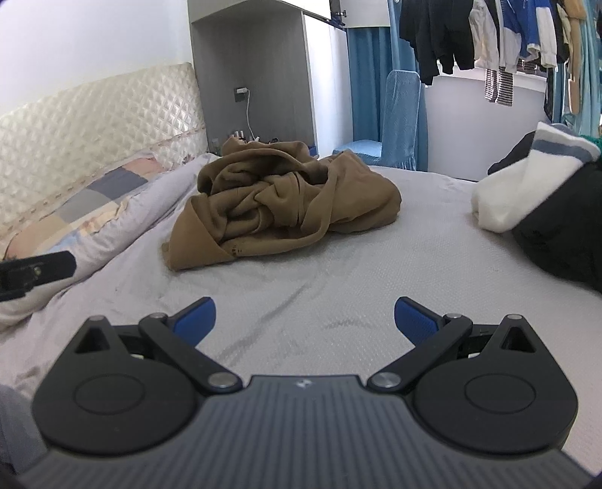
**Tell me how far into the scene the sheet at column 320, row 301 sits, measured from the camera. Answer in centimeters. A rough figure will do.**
39 centimeters

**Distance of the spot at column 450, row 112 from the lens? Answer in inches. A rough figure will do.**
68 inches

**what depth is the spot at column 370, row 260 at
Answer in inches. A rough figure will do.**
18 inches

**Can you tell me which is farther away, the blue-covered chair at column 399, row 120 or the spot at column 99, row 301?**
the blue-covered chair at column 399, row 120

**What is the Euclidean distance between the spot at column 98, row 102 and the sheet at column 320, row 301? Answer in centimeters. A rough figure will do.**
110 centimeters

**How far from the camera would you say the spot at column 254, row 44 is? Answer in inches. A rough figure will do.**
53 inches

